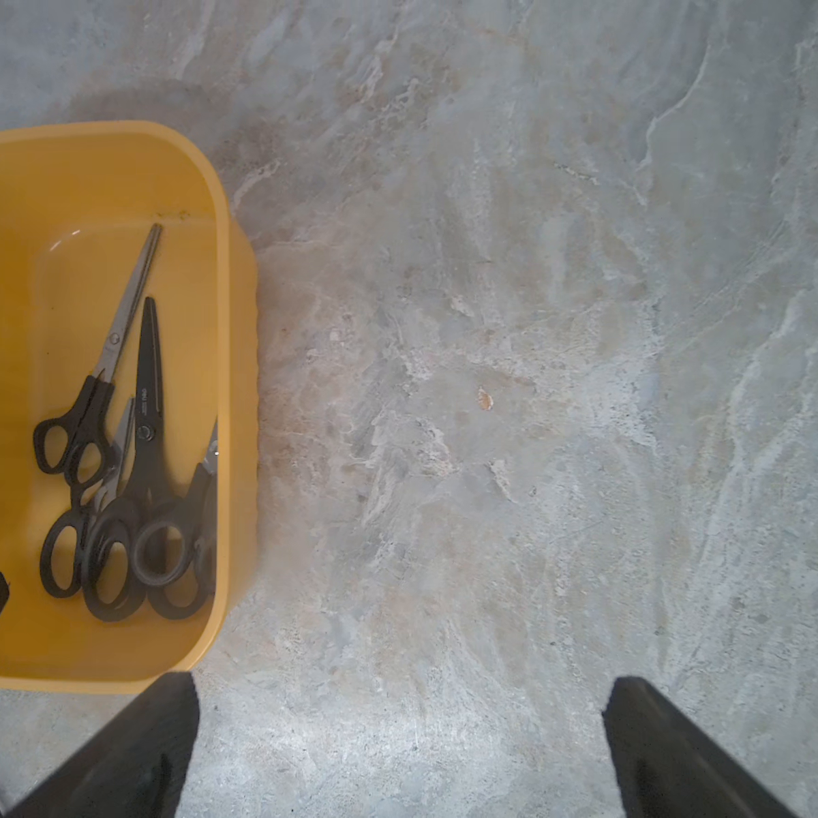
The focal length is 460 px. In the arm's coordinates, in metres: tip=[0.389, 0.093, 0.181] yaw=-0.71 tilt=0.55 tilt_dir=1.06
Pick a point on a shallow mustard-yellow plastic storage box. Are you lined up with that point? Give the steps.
Shallow mustard-yellow plastic storage box: at (35, 208)
Spot straight below the gripper: (436, 551)
Offset right in the picture ≈ -0.226 m
Offset up in the picture ≈ 0.179 m
Picture right, in the arm's axes = (cos(yaw), sin(yaw)) = (cos(-0.71), sin(-0.71)) = (0.758, -0.652)
Picture up, in the arm's axes = (-sin(yaw), cos(yaw)) = (0.652, 0.758)
Move = offset right × picture right + offset up × picture up = -0.226 × (0.758, -0.652) + 0.179 × (0.652, 0.758) = (-0.055, 0.283) m
New position = tip + move = (0.389, 0.093) + (-0.055, 0.283) = (0.334, 0.376) m
Distance to move = √((-0.055)² + 0.283²) = 0.288 m
Lined up (within 0.02 m)? 0.288 ≥ 0.02, so no
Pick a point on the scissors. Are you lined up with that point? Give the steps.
Scissors: at (80, 421)
Spot straight below the gripper: (436, 551)
Offset right in the picture ≈ -0.213 m
Offset up in the picture ≈ 0.069 m
Picture right, in the arm's axes = (cos(yaw), sin(yaw)) = (cos(-0.71), sin(-0.71)) = (0.758, -0.652)
Picture up, in the arm's axes = (-sin(yaw), cos(yaw)) = (0.652, 0.758)
Move = offset right × picture right + offset up × picture up = -0.213 × (0.758, -0.652) + 0.069 × (0.652, 0.758) = (-0.116, 0.191) m
New position = tip + move = (0.389, 0.093) + (-0.116, 0.191) = (0.273, 0.284) m
Distance to move = √((-0.116)² + 0.191²) = 0.223 m
Lined up (within 0.02 m)? 0.223 ≥ 0.02, so no
